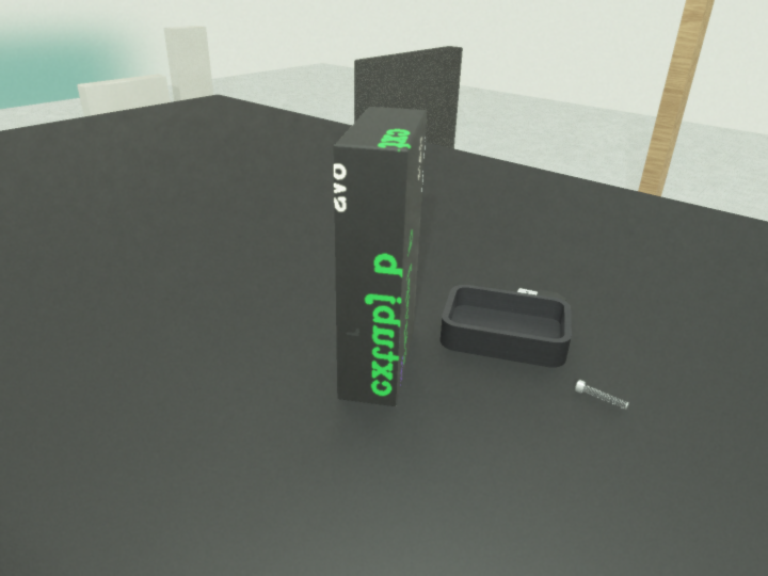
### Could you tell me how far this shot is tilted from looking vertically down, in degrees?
61°

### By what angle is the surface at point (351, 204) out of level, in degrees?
90°

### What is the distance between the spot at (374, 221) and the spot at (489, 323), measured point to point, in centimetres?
13.4 centimetres

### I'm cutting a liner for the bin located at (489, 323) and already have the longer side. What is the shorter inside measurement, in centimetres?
4.2 centimetres

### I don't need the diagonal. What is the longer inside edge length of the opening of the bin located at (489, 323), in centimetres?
6.3 centimetres

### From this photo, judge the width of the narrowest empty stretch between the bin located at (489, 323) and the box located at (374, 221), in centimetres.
1.6 centimetres

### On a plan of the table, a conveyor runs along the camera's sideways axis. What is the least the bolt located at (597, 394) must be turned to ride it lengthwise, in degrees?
37°

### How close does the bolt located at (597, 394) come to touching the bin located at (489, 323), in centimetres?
1.8 centimetres

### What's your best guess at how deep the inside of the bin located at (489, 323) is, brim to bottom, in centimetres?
1.3 centimetres

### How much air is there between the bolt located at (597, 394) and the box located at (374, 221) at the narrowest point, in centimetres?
8.7 centimetres

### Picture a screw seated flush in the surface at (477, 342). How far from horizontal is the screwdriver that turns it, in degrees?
0°

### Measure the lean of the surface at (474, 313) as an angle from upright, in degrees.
90°

